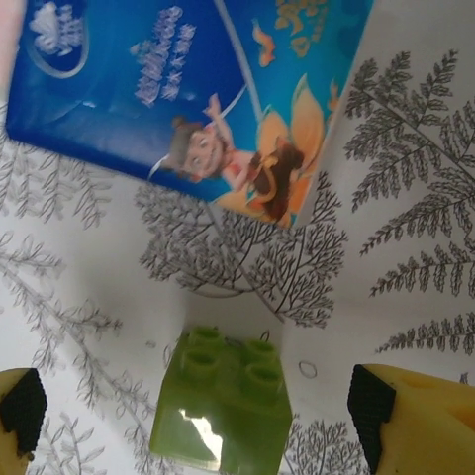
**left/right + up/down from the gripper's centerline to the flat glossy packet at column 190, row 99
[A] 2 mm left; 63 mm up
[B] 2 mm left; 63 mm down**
A

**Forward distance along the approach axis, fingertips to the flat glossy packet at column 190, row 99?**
18 mm

